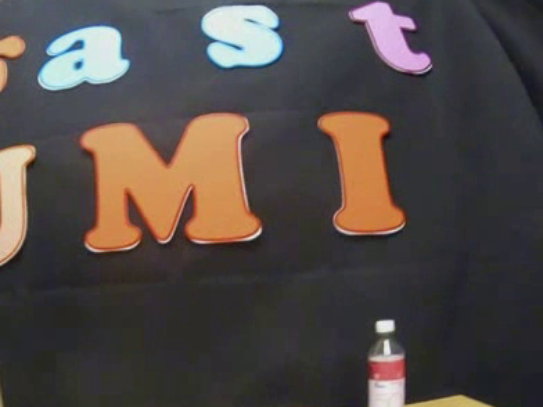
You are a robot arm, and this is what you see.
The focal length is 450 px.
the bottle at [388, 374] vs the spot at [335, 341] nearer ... The bottle at [388, 374]
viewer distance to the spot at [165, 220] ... 86.0 cm
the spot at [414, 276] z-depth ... 88.6 cm
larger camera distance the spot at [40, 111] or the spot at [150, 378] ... The spot at [40, 111]
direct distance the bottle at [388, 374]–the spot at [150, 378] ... 44.3 cm
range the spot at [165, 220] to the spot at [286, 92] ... 41.5 cm
